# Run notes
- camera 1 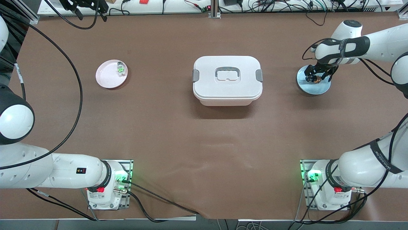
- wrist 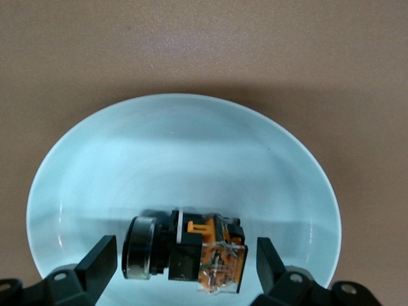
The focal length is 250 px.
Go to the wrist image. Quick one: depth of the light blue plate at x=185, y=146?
14 cm.
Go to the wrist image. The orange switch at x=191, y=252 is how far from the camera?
13 cm.
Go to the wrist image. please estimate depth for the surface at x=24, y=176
16 cm.
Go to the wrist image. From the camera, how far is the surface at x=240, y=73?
13 cm.
